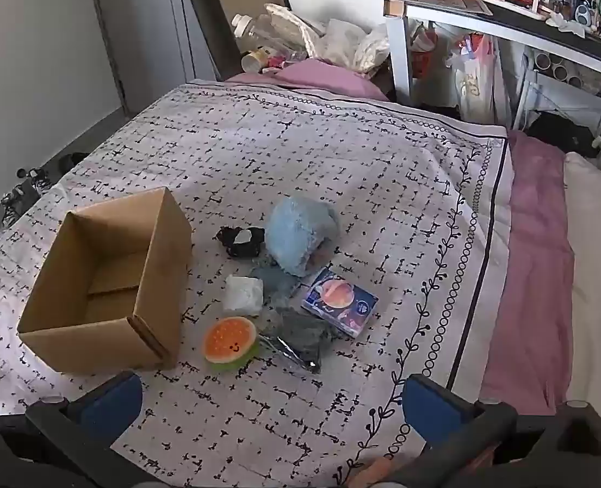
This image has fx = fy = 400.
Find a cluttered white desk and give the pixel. 531,22
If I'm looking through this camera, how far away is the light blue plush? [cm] 43.0
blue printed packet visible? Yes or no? yes
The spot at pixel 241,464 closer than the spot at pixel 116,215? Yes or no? yes
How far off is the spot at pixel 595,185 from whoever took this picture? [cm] 59.9
